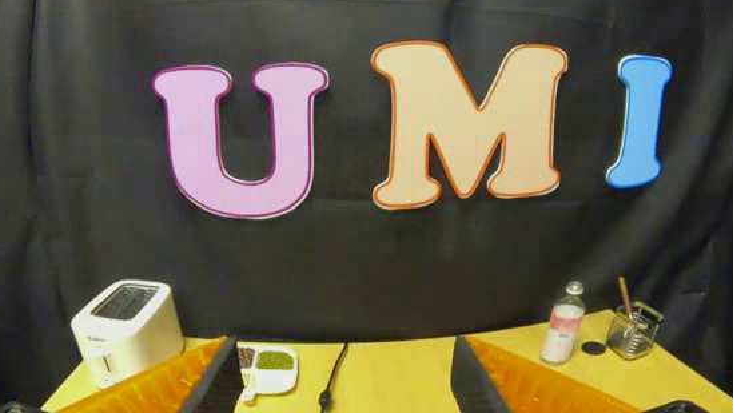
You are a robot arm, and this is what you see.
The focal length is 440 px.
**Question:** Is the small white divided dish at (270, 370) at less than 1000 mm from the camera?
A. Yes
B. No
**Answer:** A

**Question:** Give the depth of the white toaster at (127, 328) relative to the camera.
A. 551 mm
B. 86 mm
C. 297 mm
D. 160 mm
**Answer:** A

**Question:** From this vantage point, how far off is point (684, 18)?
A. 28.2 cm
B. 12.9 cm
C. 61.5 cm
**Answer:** C

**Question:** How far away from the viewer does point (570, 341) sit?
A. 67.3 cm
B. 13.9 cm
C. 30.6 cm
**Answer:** A

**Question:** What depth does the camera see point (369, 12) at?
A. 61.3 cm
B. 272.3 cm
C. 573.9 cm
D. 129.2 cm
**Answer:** A

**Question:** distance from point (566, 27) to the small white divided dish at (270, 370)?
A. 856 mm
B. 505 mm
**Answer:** A

